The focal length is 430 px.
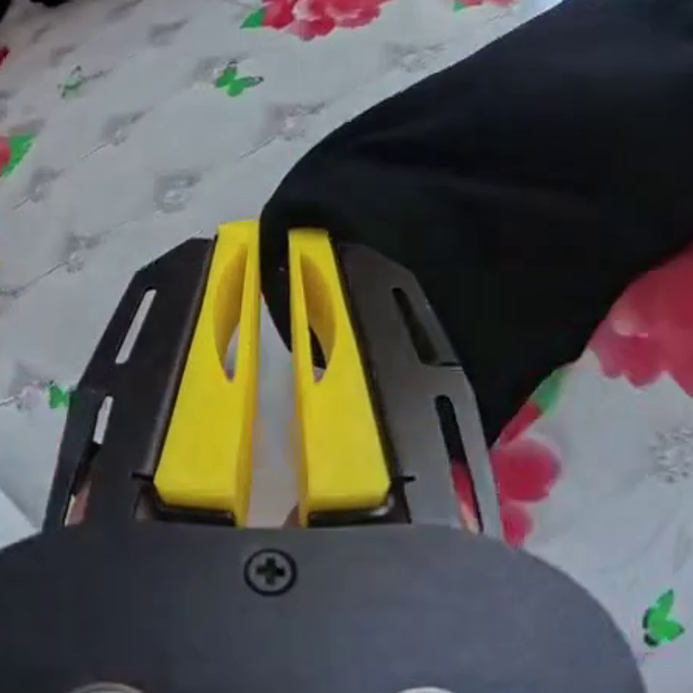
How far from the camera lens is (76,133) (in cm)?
42.8

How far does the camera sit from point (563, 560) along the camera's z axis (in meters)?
0.28

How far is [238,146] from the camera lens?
375mm

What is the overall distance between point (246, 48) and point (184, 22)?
0.13 meters

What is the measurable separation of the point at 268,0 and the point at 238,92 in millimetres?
154

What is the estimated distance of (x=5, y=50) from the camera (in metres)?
0.53

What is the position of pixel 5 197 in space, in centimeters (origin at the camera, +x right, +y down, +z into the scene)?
(-45.6, -18.1, 43.7)

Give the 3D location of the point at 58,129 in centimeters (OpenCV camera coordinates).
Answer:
(-38.2, -27.8, 43.8)

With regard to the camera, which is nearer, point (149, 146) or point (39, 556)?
point (39, 556)

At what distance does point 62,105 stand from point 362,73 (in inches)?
16.87

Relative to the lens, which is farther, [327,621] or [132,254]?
[132,254]

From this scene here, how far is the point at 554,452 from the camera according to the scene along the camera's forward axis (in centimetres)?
29.1

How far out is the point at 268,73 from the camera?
0.39m

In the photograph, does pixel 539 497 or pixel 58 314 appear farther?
pixel 58 314

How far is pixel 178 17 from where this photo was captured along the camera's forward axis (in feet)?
1.42

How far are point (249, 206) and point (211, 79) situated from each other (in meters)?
0.18

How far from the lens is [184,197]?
37.7 cm

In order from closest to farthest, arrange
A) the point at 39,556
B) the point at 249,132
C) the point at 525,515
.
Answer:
the point at 39,556, the point at 525,515, the point at 249,132

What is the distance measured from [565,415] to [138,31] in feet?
2.18

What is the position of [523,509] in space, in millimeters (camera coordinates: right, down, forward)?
(123, 115, 290)

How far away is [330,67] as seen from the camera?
0.37m

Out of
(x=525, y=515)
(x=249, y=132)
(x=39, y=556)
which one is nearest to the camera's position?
(x=39, y=556)

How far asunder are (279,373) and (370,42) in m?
0.33
